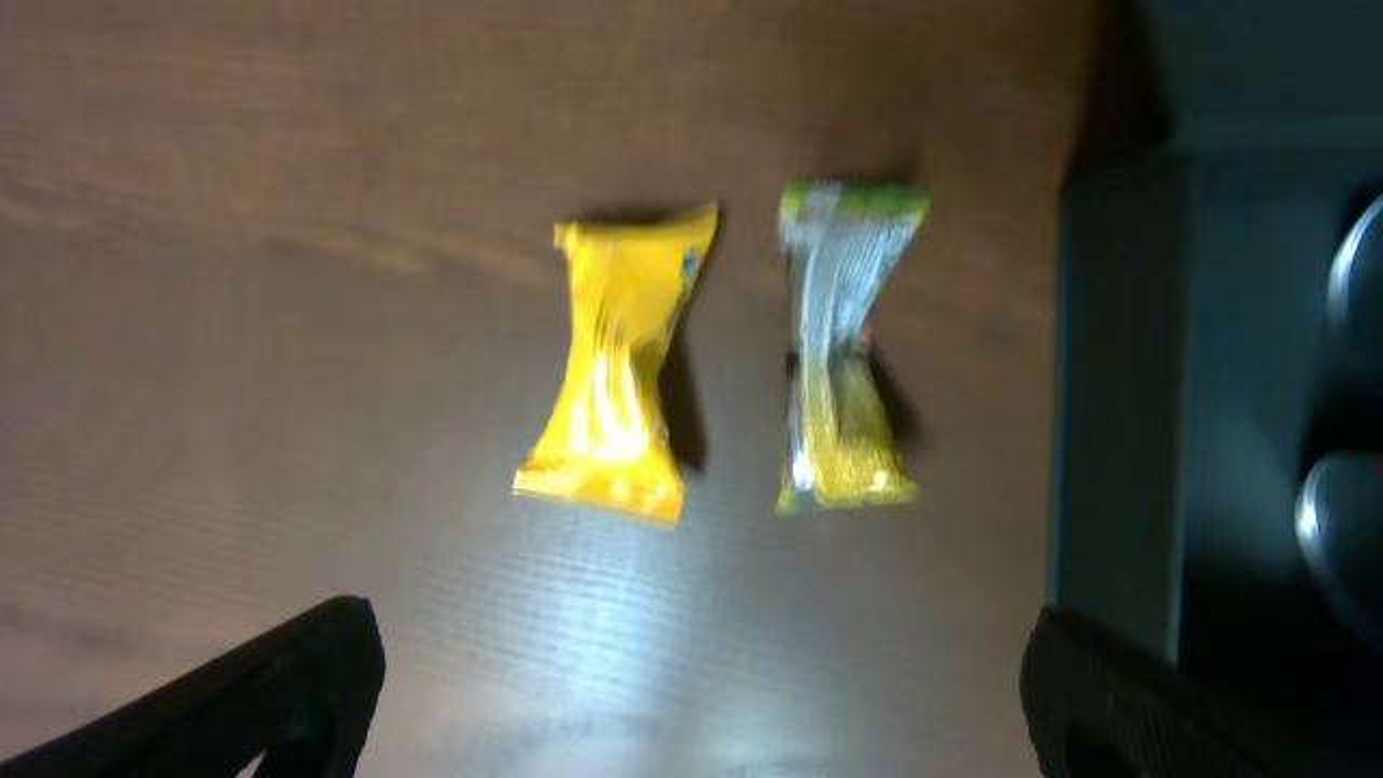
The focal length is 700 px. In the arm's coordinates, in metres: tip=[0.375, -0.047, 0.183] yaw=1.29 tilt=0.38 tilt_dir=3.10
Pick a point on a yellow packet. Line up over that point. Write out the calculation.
Yellow packet: pixel (597, 463)
Going straight down, the gripper lands at: (740, 435)
Offset right in the picture ~ -0.052 m
Offset up in the picture ~ -0.008 m
Picture right, in the arm's axes = (cos(yaw), sin(yaw)) = (cos(1.29), sin(1.29)) = (0.277, 0.961)
Picture up, in the arm's axes = (-sin(yaw), cos(yaw)) = (-0.961, 0.277)
Move = offset right * picture right + offset up * picture up = -0.052 * (0.277, 0.961) + (-0.008) * (-0.961, 0.277) = (-0.007, -0.052) m
Goal = tip + move = (0.375, -0.047) + (-0.007, -0.052) = (0.368, -0.099) m
Length of the move = sqrt((-0.007)**2 + (-0.052)**2) = 0.052 m
Lined up before the move (within 0.02 m)? 0.052 >= 0.02, so no
